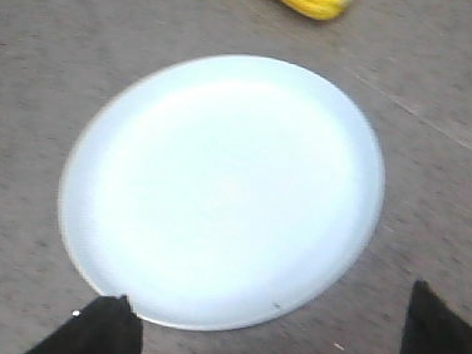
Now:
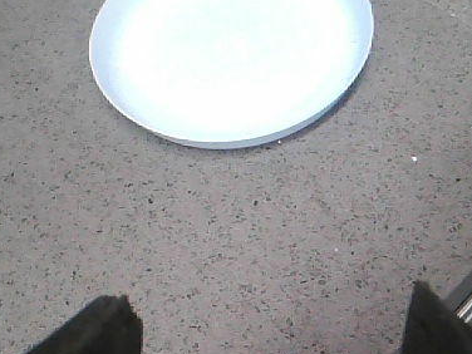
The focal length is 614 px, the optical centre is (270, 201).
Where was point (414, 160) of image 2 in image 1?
hidden
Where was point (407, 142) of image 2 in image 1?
hidden
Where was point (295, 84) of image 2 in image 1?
[294, 237]
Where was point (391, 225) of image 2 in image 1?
out of view
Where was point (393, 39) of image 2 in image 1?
[398, 175]
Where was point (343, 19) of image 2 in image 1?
[341, 154]
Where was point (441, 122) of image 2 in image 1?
[459, 282]
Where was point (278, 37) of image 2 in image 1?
[270, 175]
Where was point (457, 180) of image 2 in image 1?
out of view
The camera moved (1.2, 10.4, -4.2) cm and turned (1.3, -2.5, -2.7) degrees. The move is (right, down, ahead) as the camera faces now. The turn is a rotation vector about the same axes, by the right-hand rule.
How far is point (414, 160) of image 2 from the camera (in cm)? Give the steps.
Match in image 1: hidden, so can't triangulate
Depth by eye ≈ 35.7 cm
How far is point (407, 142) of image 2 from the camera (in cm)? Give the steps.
Match in image 1: hidden, so can't triangulate
Depth by eye ≈ 36.3 cm
